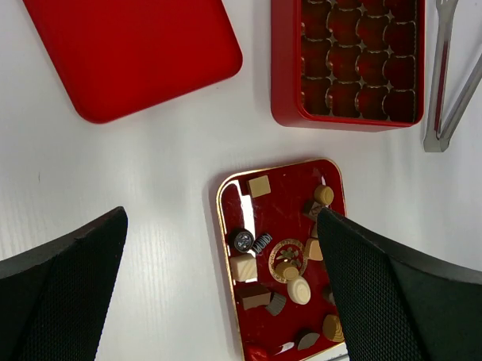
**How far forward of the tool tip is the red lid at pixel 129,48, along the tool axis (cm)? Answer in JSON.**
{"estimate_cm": 22.4}

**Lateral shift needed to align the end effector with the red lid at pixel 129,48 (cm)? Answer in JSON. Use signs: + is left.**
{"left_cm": 9.6}

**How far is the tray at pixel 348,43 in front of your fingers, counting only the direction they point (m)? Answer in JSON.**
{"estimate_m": 0.269}

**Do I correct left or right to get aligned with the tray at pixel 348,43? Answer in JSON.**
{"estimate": "right"}

